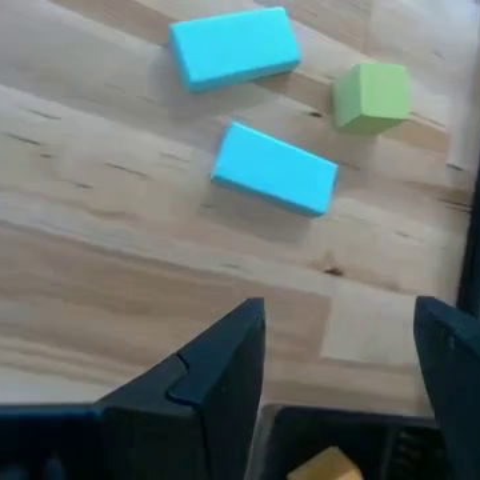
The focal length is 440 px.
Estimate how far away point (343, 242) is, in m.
0.256
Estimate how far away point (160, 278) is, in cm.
21.5
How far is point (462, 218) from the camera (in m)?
0.292
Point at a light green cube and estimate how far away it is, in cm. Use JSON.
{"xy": [371, 91], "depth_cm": 22.9}
